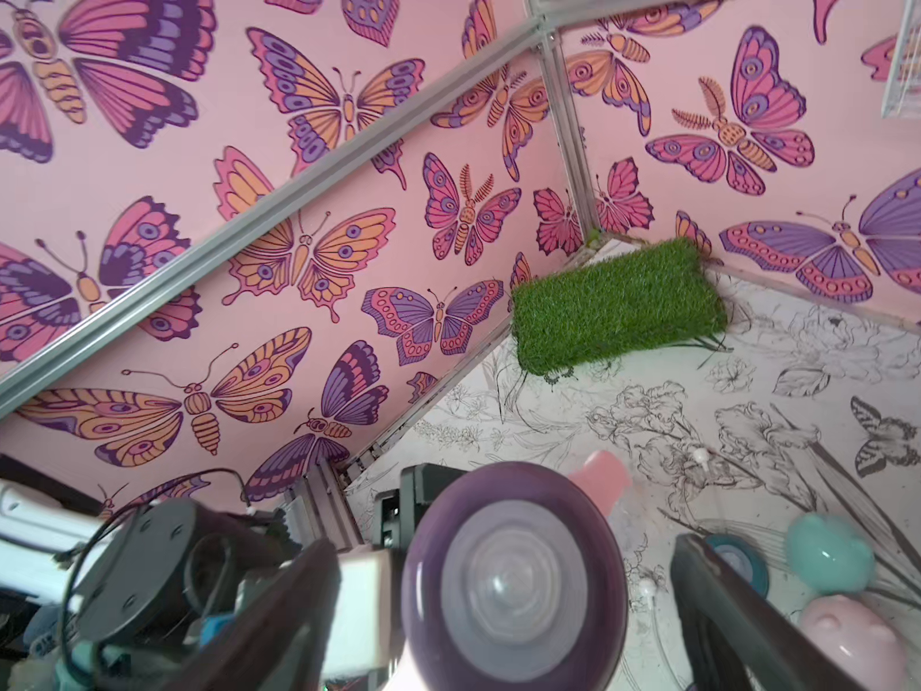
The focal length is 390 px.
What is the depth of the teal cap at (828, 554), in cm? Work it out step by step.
Actual size: about 6.7 cm
Endpoints: (803, 582), (853, 529)
Size in pixels = sqrt((853 - 803)^2 + (582 - 529)^2) = 73 px
Depth = focal length * actual size / size in pixels = 390 * 6.7 / 73 = 35.8 cm
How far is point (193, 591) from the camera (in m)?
0.168
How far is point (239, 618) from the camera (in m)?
0.070
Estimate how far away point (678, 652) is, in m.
0.386
